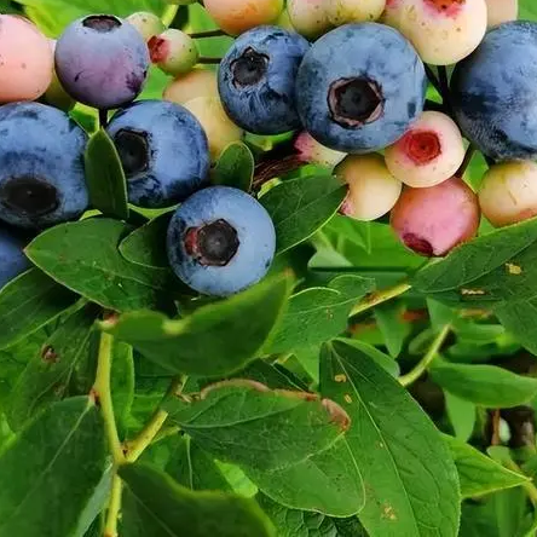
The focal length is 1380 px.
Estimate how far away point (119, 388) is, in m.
0.216
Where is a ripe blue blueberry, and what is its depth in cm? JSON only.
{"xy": [520, 91], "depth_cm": 17.0}
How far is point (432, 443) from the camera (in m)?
0.203
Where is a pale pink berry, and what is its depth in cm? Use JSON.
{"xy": [7, 59], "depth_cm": 16.5}
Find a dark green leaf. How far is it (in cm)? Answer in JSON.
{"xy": [512, 259], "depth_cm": 18.2}
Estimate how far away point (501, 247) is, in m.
0.179
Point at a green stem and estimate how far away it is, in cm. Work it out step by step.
Pixel: (152, 423)
Endpoints: (128, 460), (184, 376)
Size in pixels = √((184 − 128)² + (460 − 376)²) = 101 px
Real size ≈ 1.4 cm
Depth = focal length × real size ÷ size in pixels = 1380 × 1.4 ÷ 101 = 19.1 cm
